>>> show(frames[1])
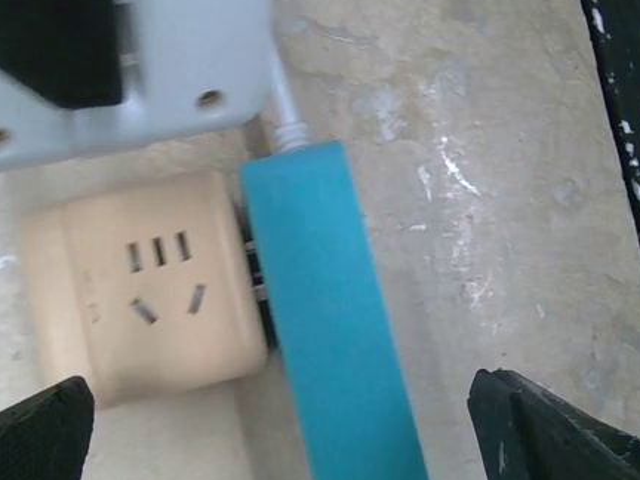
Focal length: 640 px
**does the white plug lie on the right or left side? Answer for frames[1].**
left

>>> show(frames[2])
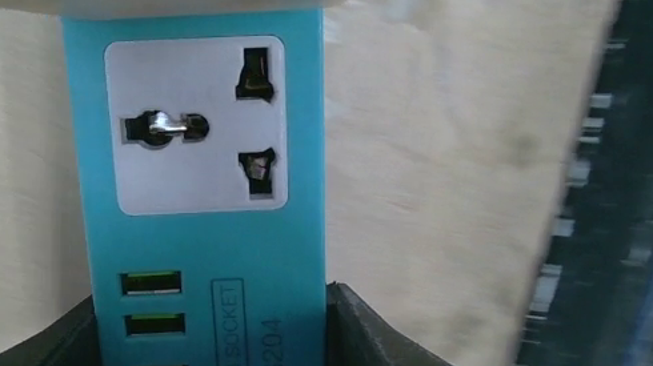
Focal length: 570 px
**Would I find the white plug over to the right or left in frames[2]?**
left

